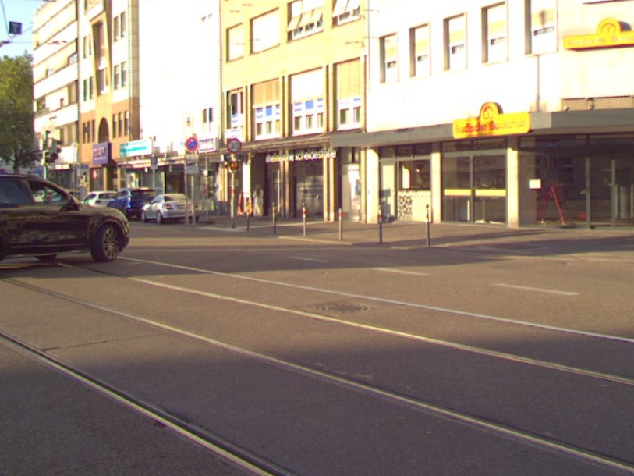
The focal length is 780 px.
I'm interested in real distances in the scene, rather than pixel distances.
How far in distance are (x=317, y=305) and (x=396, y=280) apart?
9.06 feet

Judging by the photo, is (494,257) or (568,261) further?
(494,257)

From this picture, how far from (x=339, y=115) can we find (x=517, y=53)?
407 inches

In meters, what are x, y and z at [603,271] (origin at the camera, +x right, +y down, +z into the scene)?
(5.19, 0.57, 14.05)

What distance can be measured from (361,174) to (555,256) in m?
13.2

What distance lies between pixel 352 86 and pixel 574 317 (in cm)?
2250

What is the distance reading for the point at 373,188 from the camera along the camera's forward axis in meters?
28.8

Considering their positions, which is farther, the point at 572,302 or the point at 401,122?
the point at 401,122

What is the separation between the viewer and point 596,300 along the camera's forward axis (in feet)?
32.8

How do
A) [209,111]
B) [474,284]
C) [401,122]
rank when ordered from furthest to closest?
[209,111] > [401,122] > [474,284]

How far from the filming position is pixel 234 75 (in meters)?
38.6

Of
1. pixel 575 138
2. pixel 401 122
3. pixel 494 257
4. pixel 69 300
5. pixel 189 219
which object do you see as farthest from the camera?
pixel 189 219

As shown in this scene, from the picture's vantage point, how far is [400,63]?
88.4 ft

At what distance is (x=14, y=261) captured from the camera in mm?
13695

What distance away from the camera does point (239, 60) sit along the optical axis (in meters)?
38.1

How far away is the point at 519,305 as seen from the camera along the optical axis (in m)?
9.42

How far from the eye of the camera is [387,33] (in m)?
27.5

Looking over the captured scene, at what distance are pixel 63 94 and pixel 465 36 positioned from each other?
49929 millimetres

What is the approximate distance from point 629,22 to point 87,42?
4865 centimetres

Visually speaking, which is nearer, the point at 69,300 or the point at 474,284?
the point at 69,300

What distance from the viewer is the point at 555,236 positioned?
20.9m

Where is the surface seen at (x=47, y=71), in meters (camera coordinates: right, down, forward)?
(-24.78, -14.93, 71.22)

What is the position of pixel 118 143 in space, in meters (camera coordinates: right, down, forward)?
(-13.79, -6.42, 53.91)
